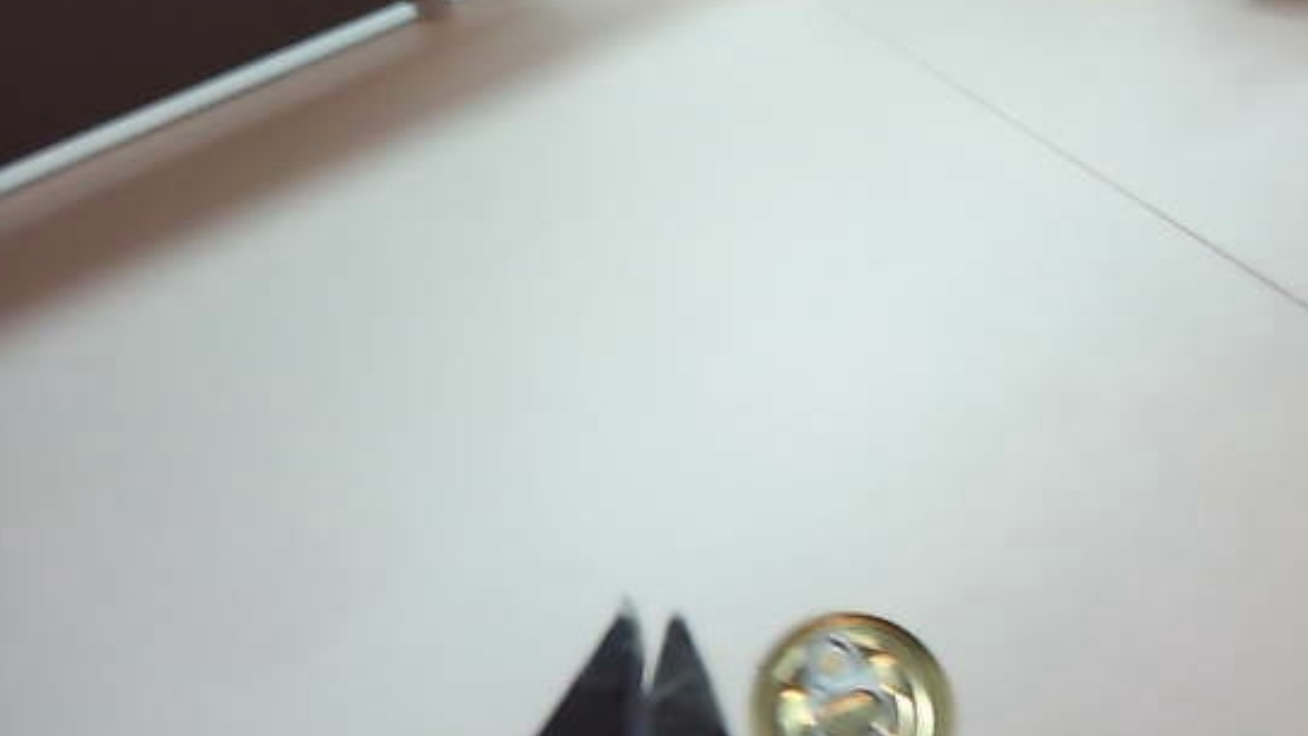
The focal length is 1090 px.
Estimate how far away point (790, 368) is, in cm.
50.2
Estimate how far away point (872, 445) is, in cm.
47.0
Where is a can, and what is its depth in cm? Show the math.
Location: (848, 701)
Endpoints: (751, 705), (952, 705)
Size in pixels = 952 - 751 = 201 px
Physical size: about 5.2 cm
Distance from the camera = focal length * physical size / size in pixels = 1090 * 5.2 / 201 = 28.2 cm
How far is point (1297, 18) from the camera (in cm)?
67.8
